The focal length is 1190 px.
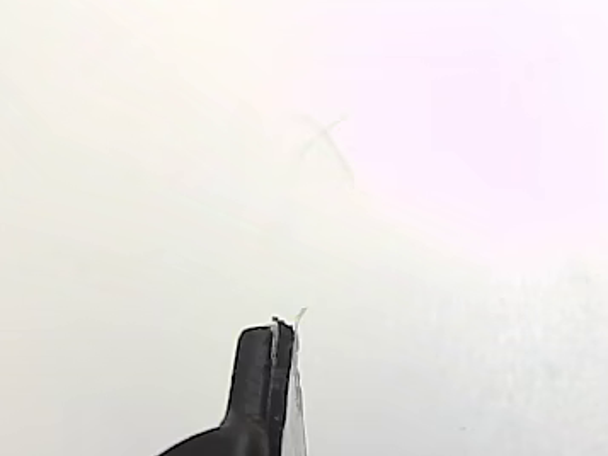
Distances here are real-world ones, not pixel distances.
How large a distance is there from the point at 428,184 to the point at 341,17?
0.042 meters

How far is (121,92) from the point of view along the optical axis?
0.789 ft

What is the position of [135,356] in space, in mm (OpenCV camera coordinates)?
(-33, 25, 221)

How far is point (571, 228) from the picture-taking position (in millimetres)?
228

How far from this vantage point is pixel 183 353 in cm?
22.1

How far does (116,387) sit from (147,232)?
0.032 meters

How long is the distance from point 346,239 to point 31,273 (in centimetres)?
6.3

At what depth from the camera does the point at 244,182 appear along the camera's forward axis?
0.233 m

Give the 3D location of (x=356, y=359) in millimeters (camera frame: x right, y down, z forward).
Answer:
(10, 25, 220)

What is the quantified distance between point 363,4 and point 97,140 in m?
0.063

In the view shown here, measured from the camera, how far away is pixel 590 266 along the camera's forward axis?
0.739ft

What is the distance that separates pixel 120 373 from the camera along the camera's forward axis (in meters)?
0.220

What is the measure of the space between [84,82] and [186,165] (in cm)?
3.0

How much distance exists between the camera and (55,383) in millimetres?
219

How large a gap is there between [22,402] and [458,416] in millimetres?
84

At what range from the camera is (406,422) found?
0.708ft

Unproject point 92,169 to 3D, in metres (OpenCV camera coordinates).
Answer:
(-0.043, -0.012, 0.235)

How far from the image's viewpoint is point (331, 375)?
0.719 feet
